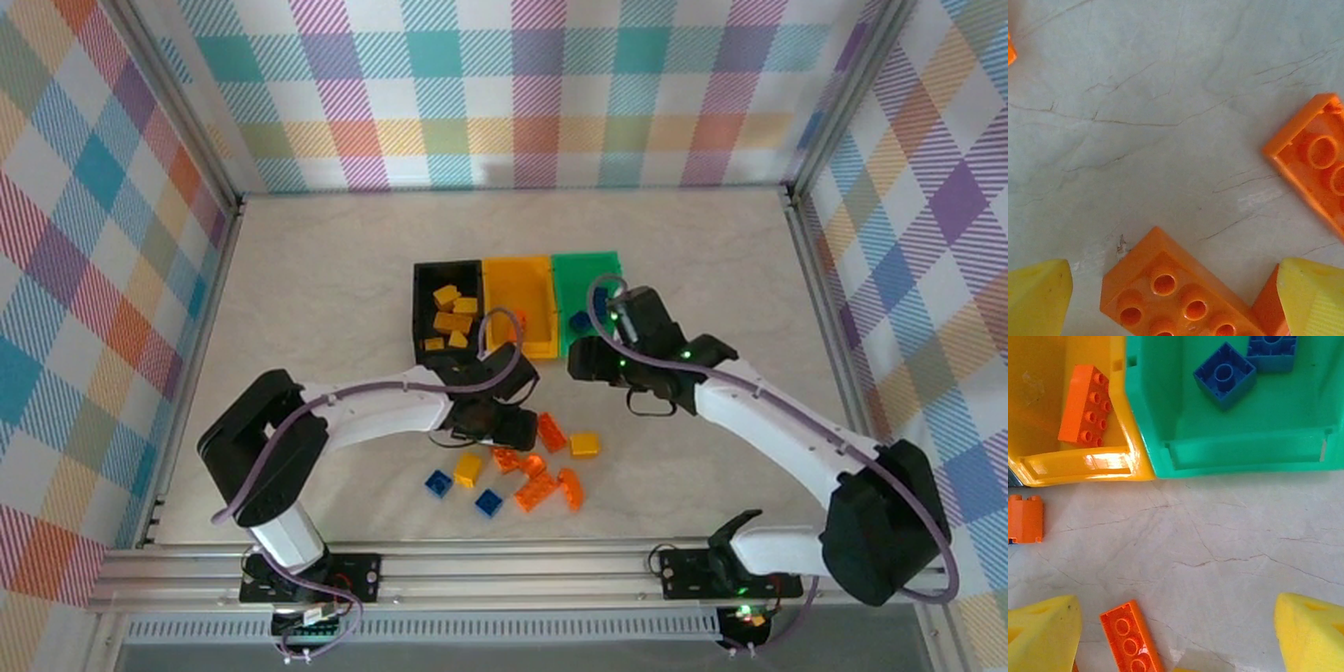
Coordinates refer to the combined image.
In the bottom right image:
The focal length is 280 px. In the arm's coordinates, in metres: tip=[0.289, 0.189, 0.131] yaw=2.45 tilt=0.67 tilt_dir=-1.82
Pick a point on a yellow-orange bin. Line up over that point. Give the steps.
Yellow-orange bin: pixel (1015, 385)
Going straight down, the gripper lands at: (1226, 572)
Gap right in the image: about -0.150 m
Gap up in the image: about 0.145 m
Image right, in the arm's axes = (cos(yaw), sin(yaw)) = (cos(2.45), sin(2.45)) = (-0.770, 0.638)
Image up, in the arm's axes = (-sin(yaw), cos(yaw)) = (-0.638, -0.770)
Move = gap right * image right + gap up * image up = -0.150 * (-0.770, 0.638) + 0.145 * (-0.638, -0.770) = (0.023, -0.207) m
Goal = tip + move = (0.289, 0.189) + (0.023, -0.207) = (0.312, -0.018) m
Length of the move = sqrt(0.023^2 + (-0.207)^2) = 0.208 m
Lined up before the move (within 0.02 m)? 0.208 >= 0.02, so no
